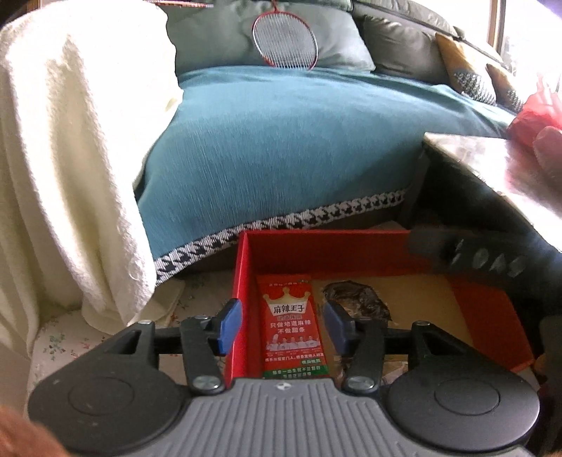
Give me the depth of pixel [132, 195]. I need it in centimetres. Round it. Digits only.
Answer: 17
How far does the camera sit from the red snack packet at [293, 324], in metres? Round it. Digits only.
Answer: 0.25
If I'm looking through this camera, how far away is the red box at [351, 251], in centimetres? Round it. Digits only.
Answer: 28
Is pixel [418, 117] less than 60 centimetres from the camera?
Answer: Yes.
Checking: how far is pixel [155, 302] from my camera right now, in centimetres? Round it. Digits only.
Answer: 26
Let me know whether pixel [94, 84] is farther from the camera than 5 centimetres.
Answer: Yes.
